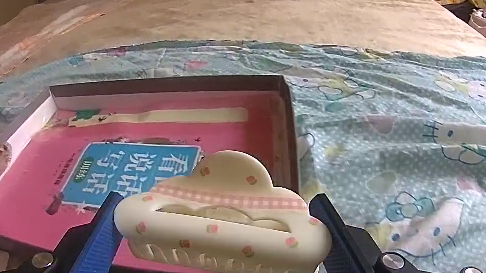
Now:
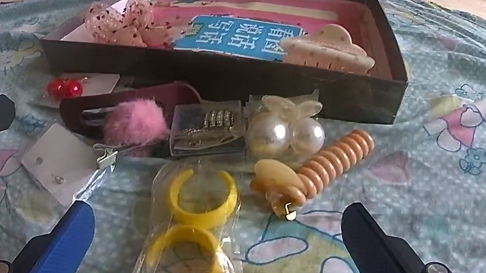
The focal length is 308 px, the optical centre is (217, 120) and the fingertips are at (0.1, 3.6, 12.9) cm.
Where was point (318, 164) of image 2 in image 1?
out of view
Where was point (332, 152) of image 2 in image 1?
out of view
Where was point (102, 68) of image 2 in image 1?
out of view
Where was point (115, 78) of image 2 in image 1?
[6, 257]
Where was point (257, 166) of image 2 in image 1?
out of view
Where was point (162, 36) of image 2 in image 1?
[52, 183]
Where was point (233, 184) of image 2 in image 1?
out of view
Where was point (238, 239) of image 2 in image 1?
out of view
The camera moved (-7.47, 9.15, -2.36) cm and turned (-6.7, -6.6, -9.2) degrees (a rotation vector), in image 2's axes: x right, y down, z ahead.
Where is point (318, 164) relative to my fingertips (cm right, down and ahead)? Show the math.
In image 1: out of view, so can't triangulate
Depth by eye ~ 15.7 cm
Right of the camera ~ 5.4 cm
Down from the camera ~ 2.3 cm
Offset = (right, down, depth) - fingertips = (5.4, 2.3, 15.7) - (0.1, 3.6, 12.9) = (5.3, -1.3, 2.8) cm
Would the fingertips close on that exact spot? no
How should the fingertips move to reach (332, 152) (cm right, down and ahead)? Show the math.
In image 1: out of view, so can't triangulate
Depth by eye ~ 16.2 cm
Right of the camera ~ 6.4 cm
Down from the camera ~ 1.8 cm
Offset = (right, down, depth) - fingertips = (6.4, 1.8, 16.2) - (0.1, 3.6, 12.9) = (6.3, -1.8, 3.3) cm
Would the fingertips close on that exact spot? no
